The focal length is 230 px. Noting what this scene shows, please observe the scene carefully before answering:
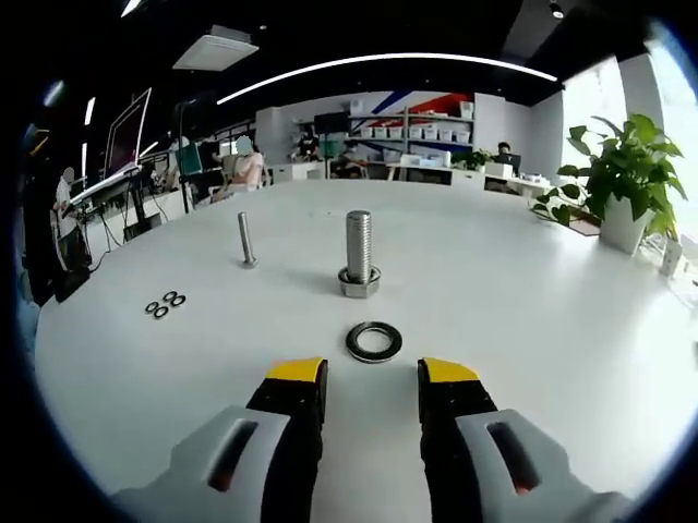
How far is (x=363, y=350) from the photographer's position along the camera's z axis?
5.32 inches

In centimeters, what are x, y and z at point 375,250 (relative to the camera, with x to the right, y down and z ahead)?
(1.8, -1.1, 28.7)

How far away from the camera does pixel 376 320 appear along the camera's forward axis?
0.545 feet

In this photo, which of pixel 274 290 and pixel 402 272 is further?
pixel 402 272

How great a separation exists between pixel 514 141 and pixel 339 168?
128.54 inches

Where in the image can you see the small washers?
(161, 312)

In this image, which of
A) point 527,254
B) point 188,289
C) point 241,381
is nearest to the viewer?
point 241,381

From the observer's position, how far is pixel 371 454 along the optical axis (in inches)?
2.99

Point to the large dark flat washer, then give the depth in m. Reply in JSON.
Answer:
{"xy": [374, 341], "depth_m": 0.147}

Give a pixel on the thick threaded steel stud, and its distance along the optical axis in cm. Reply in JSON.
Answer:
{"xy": [359, 254], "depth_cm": 17.5}

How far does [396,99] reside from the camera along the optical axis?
3.568m

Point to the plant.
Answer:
(616, 174)

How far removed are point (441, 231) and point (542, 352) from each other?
266 mm

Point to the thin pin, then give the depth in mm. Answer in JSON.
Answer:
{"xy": [247, 240], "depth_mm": 229}

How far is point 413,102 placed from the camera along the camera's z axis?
3.499 meters

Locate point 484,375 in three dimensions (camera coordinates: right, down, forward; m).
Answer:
(0.075, 0.071, 0.113)

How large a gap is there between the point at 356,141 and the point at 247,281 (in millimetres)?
4487

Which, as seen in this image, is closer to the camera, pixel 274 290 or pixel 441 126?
pixel 274 290

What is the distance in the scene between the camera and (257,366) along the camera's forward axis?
0.122 metres

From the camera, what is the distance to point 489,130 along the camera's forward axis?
3137 mm

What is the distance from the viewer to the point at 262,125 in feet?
14.264

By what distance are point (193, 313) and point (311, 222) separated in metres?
0.275
